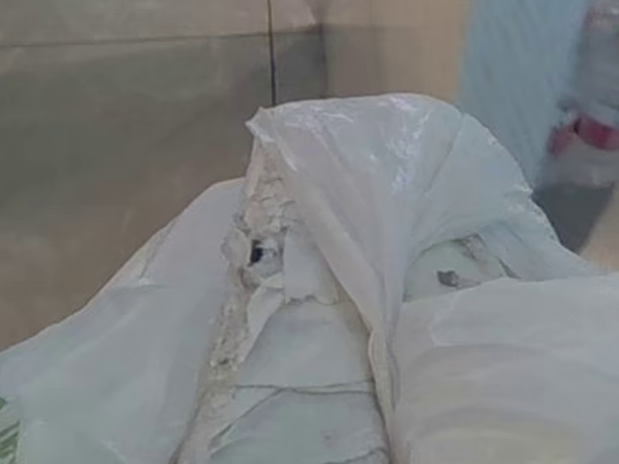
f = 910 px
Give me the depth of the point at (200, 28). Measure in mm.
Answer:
1059 millimetres, roughly.
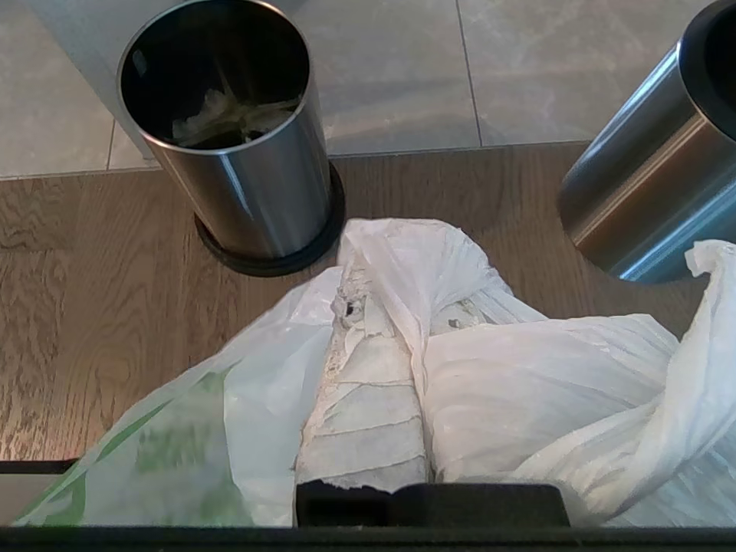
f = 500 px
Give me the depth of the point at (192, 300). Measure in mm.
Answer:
718 millimetres, roughly.
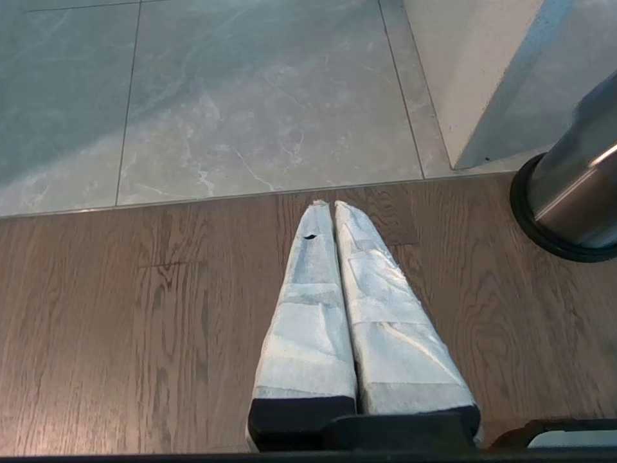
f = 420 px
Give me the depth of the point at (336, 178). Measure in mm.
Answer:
833 millimetres, roughly.
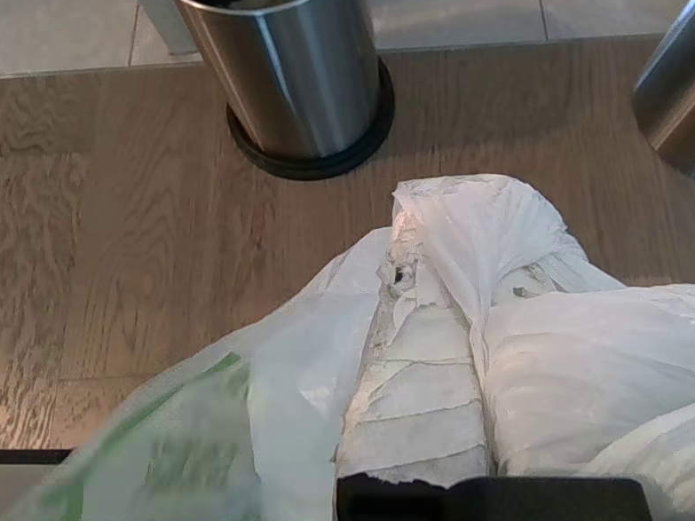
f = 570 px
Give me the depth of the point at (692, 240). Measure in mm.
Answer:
685 millimetres, roughly.
